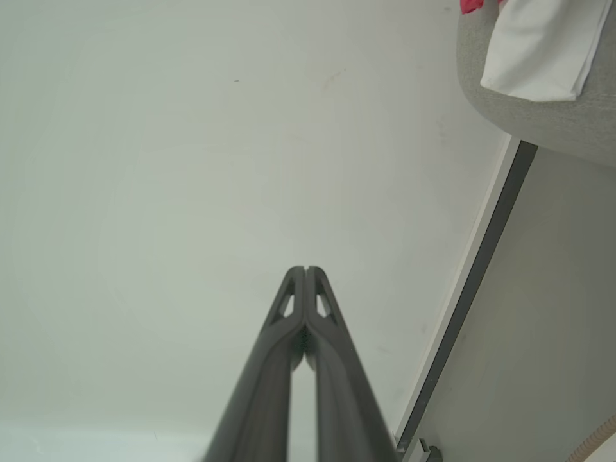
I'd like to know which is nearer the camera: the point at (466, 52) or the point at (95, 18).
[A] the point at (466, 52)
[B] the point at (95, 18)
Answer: A
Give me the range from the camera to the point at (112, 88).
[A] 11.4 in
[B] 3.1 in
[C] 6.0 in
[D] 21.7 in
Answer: D
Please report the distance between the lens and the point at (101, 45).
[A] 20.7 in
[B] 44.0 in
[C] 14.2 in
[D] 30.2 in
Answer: A
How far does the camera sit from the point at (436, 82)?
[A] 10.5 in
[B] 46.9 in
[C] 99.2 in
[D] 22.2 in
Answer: D
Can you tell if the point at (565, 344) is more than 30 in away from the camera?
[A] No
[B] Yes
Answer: A
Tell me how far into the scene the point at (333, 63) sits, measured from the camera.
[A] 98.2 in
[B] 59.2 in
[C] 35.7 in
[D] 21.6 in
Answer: D
